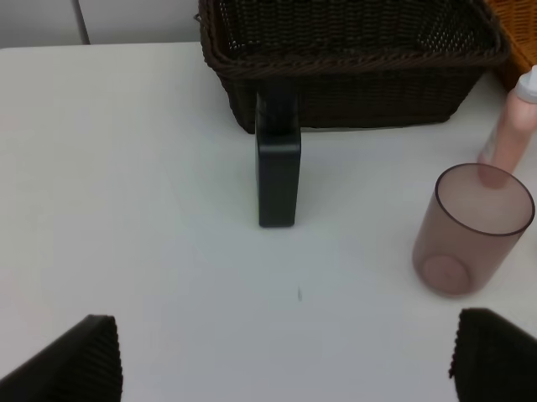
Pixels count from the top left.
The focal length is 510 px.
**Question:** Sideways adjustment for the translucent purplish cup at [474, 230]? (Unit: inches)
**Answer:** From here, 5.3in to the right.

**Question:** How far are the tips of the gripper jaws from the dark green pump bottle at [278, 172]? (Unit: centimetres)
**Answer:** Around 28.5cm to the dark green pump bottle at [278, 172].

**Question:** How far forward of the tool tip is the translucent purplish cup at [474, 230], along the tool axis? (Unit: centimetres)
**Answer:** Around 21.3cm to go.

